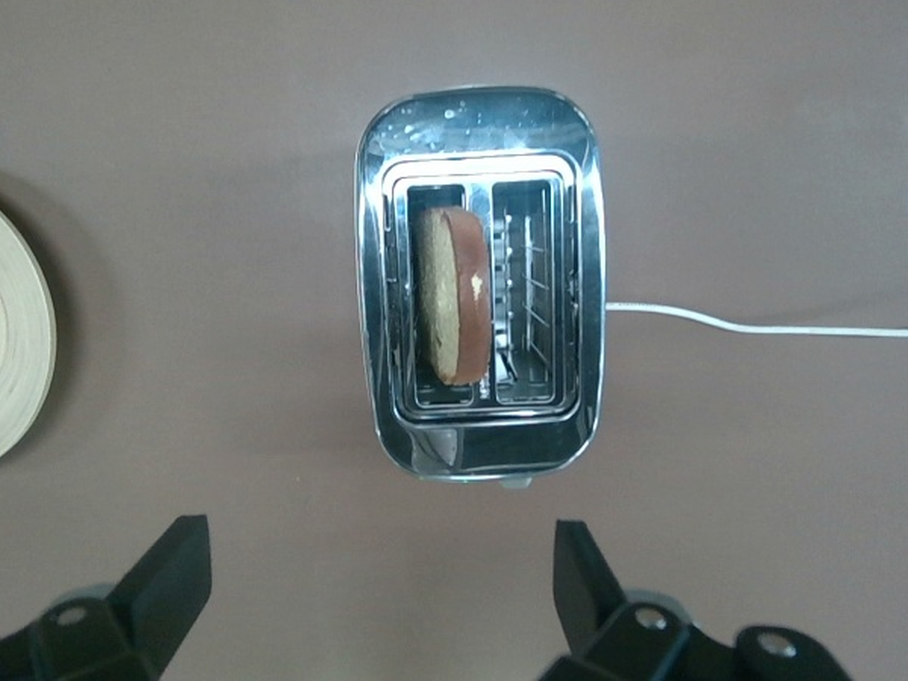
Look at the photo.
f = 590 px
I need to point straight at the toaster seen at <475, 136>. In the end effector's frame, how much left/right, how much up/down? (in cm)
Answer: 4.2 cm to the right, 14.7 cm up.
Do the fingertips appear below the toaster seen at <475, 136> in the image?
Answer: Yes.
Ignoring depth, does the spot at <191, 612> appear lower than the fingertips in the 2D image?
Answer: Yes.
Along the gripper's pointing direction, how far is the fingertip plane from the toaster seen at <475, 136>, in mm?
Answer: Around 206 mm.
